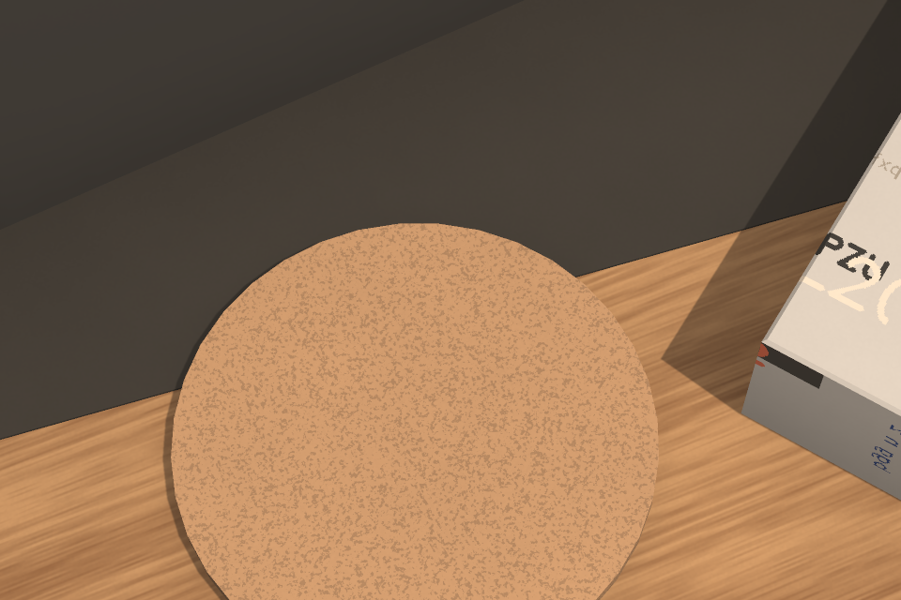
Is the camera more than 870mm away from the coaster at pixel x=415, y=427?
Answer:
nope
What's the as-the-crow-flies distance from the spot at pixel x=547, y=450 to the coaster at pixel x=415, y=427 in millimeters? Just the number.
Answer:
29
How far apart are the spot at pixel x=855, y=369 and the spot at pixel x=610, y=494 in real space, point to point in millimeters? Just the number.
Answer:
59
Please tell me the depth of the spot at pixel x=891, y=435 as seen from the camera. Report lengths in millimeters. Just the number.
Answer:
410
